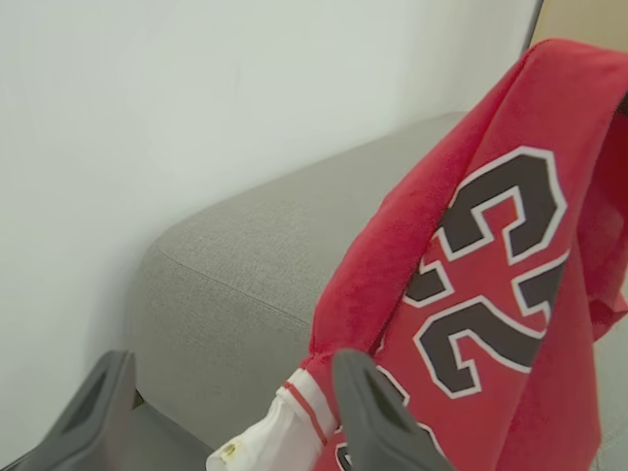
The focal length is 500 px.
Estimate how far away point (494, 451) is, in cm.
20.2
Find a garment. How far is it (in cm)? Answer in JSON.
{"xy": [493, 232], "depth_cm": 19.8}
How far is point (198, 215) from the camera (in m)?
0.664
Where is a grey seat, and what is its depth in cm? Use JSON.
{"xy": [237, 268], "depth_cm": 54.6}
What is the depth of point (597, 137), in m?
0.173
